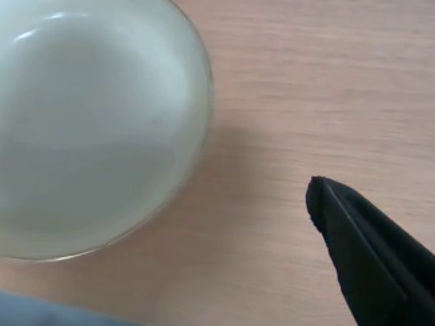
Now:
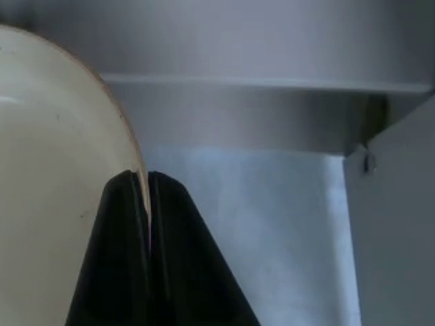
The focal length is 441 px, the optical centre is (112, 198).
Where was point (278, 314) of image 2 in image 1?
out of view
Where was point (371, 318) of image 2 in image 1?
out of view
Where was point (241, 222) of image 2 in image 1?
out of view
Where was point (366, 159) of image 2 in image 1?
out of view
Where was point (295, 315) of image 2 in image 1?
out of view
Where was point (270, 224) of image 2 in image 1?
out of view
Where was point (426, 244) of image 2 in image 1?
out of view
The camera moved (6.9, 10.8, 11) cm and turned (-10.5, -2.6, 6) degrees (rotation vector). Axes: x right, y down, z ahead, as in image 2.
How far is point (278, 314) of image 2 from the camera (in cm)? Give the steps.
Match in image 1: out of view, so can't triangulate
Depth ≈ 77.3 cm
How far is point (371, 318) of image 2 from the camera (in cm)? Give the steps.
Match in image 1: out of view, so can't triangulate
Depth ≈ 59.1 cm
